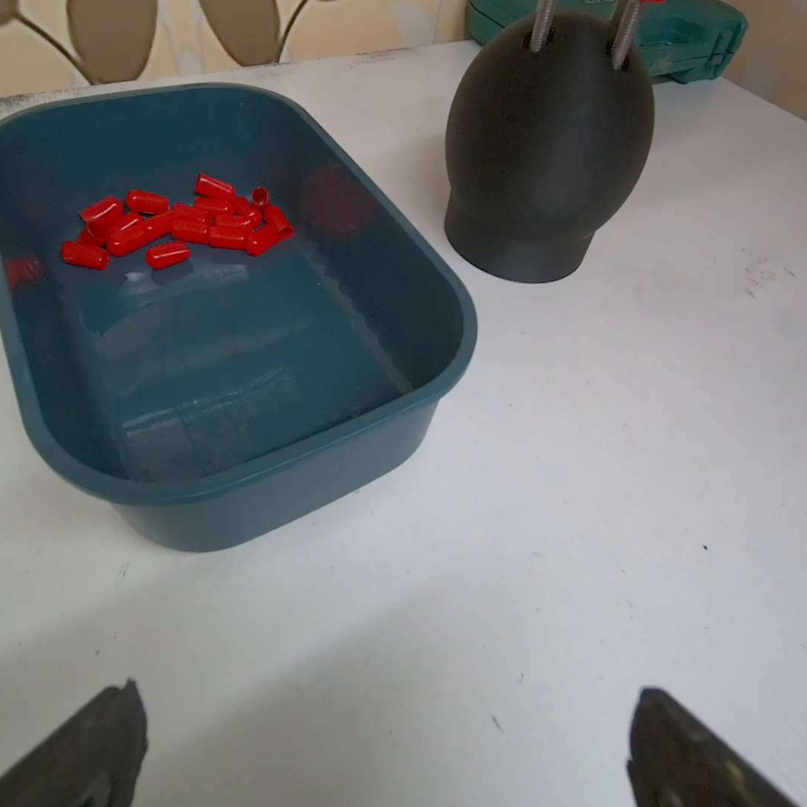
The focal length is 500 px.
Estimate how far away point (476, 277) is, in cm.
32.3
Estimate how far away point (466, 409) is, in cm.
25.9
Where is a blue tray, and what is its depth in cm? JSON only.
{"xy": [225, 386], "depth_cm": 24.9}
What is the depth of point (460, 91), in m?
0.29
